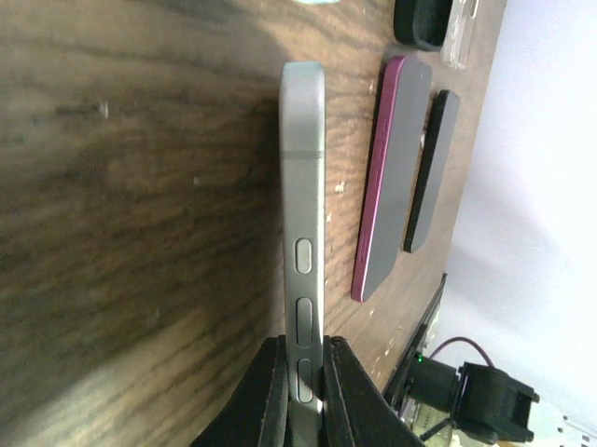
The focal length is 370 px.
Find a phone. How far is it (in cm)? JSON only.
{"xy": [407, 76], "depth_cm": 19.3}
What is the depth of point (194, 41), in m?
0.083
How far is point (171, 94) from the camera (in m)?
0.081
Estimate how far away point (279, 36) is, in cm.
10.9
